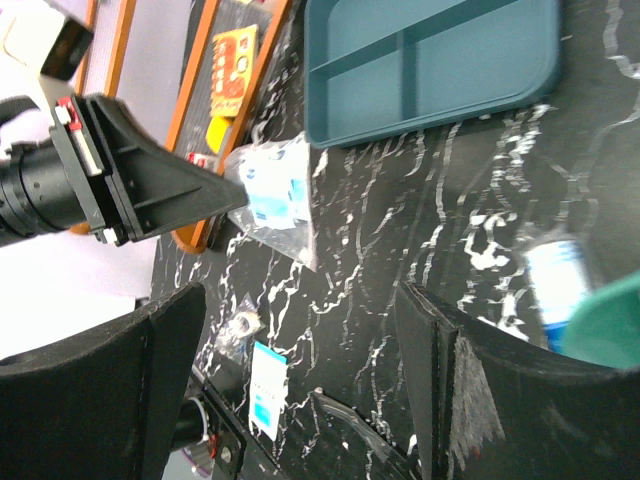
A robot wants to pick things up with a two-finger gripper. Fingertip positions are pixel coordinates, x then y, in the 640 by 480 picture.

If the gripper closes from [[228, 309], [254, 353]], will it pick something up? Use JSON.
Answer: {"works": true}

